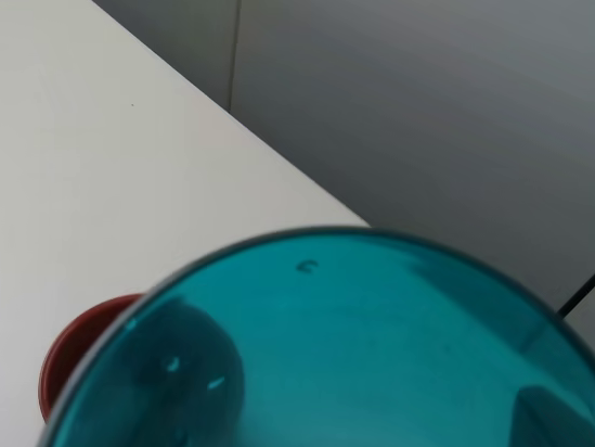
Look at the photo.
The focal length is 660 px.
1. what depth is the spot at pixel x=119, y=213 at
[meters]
0.425 meters
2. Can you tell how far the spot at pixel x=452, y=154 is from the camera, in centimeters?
54.9 centimeters
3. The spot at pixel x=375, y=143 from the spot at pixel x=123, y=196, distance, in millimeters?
255 millimeters
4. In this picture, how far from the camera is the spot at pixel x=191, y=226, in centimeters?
42.8 centimeters
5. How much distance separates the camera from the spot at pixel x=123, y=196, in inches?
17.0 inches
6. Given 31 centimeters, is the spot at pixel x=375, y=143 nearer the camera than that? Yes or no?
no
